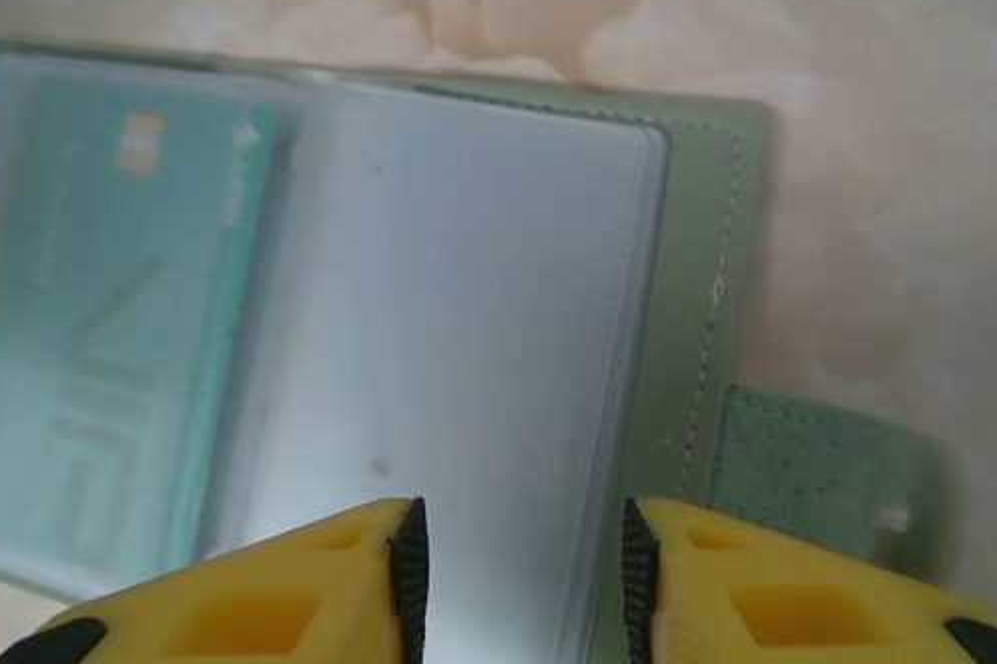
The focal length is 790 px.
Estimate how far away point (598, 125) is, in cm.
12.5
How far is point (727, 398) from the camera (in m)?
0.119
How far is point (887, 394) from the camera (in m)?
0.116
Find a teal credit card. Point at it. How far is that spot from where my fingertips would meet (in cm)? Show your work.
Where the fingertips would meet: at (527, 537), depth ≈ 9.3 cm
Teal credit card: at (91, 406), depth ≈ 14.1 cm
Ahead = object depth - fingertip depth = 14.1 - 9.3 = 4.8 cm
Right of the fingertips ≈ -7.8 cm
Down from the fingertips ≈ -0.5 cm
Straight-line distance = sqrt(ahead^2 + right^2 + down^2) = sqrt(4.8^2 + (-7.8)^2 + (-0.5)^2) = 9.2 cm
